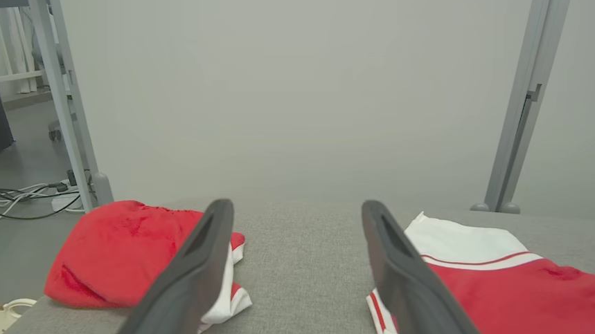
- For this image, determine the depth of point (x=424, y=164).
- I'd estimate 724 millimetres.
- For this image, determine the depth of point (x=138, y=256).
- I'd estimate 316 millimetres.
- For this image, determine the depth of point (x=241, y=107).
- I'd estimate 763 millimetres.
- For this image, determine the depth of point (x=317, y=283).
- I'd estimate 315 millimetres.
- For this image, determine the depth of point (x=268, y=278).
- I'd estimate 326 millimetres.
